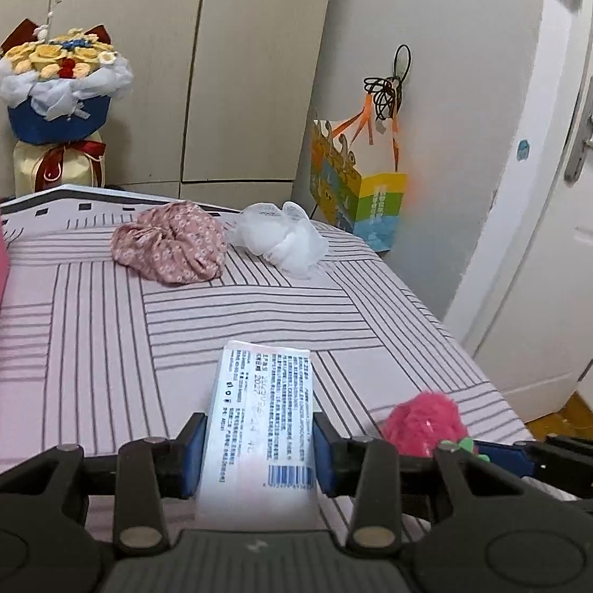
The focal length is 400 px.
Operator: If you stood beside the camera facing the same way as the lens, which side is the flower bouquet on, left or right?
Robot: left
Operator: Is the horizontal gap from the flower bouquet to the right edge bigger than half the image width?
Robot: yes
